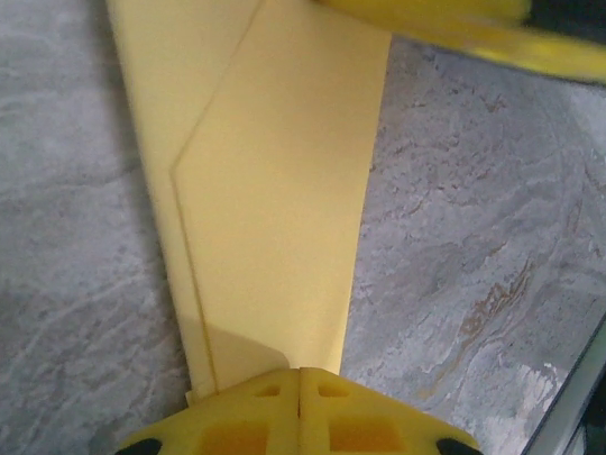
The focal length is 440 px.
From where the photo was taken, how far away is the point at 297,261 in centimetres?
8.8

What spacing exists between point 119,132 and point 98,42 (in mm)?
13

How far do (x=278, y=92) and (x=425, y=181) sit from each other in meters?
0.055

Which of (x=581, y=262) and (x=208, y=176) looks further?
(x=581, y=262)

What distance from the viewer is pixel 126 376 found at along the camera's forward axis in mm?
70

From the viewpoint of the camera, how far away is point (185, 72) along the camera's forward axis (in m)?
0.067

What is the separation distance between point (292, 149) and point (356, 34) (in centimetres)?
2.9

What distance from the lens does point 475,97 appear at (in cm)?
12.9

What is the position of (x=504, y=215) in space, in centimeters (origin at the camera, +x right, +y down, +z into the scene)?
(6.8, -0.4, 15.1)

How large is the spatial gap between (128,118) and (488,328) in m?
0.137

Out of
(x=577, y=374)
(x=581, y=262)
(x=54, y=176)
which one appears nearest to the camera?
(x=54, y=176)

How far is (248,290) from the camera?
0.080m

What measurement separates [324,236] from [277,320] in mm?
20

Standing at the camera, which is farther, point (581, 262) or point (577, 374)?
point (577, 374)

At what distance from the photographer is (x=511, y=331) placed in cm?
16.7

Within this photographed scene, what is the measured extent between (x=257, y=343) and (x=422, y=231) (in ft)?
0.193

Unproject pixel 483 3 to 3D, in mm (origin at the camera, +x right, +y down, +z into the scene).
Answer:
(25, -31, 61)

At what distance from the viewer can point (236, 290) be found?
7.8cm

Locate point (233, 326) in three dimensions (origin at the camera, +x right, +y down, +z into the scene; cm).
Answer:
(-1.2, 1.8, 7.9)

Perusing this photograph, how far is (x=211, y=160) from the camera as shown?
7.1 cm

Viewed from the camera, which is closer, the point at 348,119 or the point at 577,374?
the point at 348,119

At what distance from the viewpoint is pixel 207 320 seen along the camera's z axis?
7.5cm

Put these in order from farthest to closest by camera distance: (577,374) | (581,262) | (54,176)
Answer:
(577,374) → (581,262) → (54,176)
